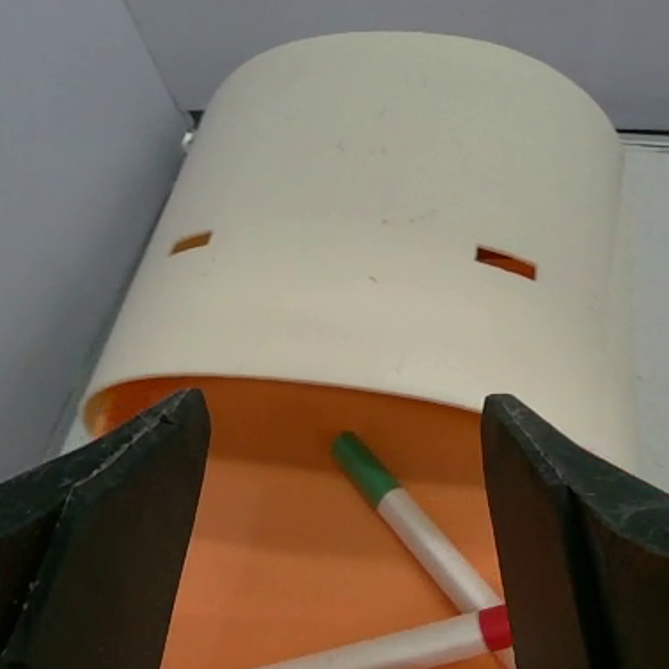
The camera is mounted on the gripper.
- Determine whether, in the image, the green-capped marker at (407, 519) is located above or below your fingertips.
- below
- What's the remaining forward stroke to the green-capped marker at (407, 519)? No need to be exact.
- about 23 mm
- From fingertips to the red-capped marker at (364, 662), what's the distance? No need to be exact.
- about 115 mm
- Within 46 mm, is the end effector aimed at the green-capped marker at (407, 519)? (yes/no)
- no
